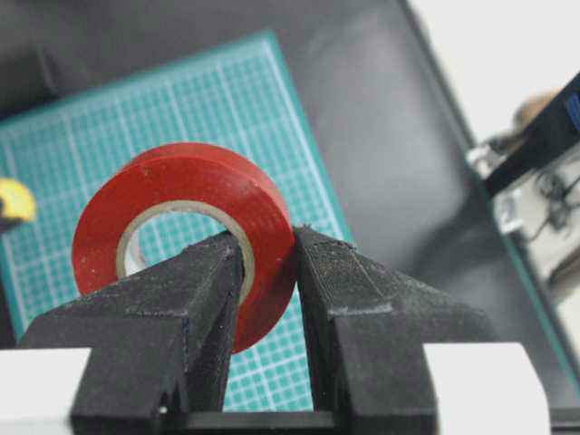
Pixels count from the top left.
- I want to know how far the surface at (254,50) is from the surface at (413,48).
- 0.149 meters
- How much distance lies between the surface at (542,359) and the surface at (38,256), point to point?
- 0.439 meters
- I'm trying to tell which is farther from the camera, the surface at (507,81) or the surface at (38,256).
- the surface at (507,81)
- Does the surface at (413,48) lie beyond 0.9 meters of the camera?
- no
